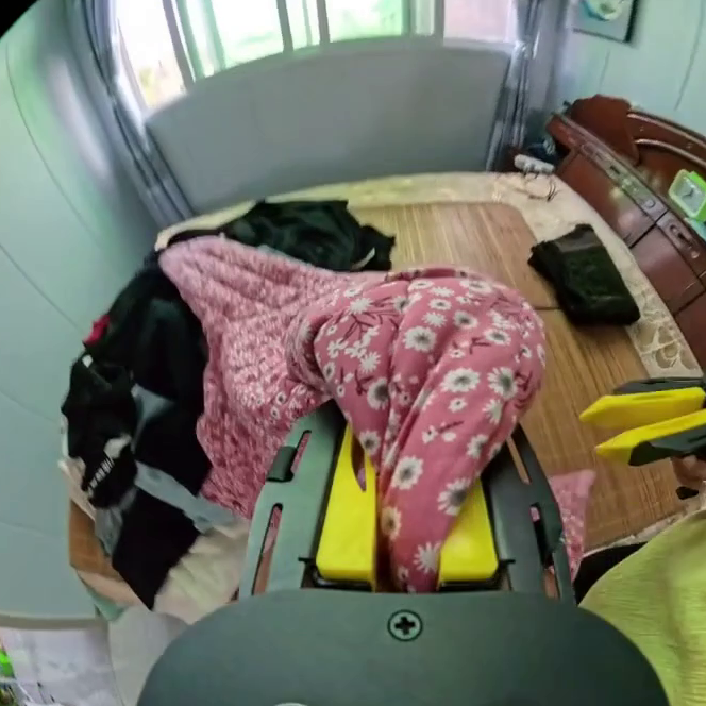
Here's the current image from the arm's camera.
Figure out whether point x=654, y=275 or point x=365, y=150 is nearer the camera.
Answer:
point x=654, y=275
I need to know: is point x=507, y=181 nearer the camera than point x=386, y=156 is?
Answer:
yes
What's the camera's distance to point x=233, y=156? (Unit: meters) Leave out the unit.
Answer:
1.55
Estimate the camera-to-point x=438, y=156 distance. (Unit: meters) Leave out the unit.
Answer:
1.77
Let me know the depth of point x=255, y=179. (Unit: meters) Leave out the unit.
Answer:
1.71
